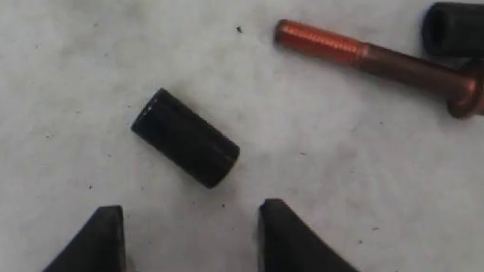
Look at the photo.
how far away is the loose black sleeve at 184,137 from the camera in this shot
Give it in meters. Roughly is fine. Tell me briefly.

Measured from the camera, the loose black sleeve at 184,137 is 0.15 meters away.

Roughly how long would you say the loose black sleeve at 184,137 is? Give it in meters. Roughly is fine. Tell me briefly.

At its longest, the loose black sleeve at 184,137 measures roughly 0.03 meters.

Does the loose black sleeve at 184,137 measure less than 0.04 meters from side to side?

yes

